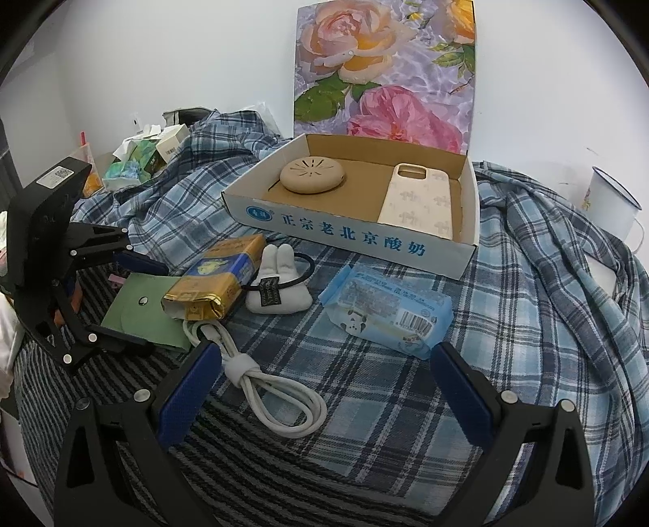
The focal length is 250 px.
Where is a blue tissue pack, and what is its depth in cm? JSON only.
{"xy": [389, 312], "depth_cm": 14.2}
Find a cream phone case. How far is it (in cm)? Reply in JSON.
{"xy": [417, 199], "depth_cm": 24.2}
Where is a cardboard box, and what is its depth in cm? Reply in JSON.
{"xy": [357, 239], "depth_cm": 20.0}
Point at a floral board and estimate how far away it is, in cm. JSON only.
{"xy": [385, 68], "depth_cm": 26.8}
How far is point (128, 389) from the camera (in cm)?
12.0
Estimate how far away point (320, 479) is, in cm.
9.3
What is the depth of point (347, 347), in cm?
15.6
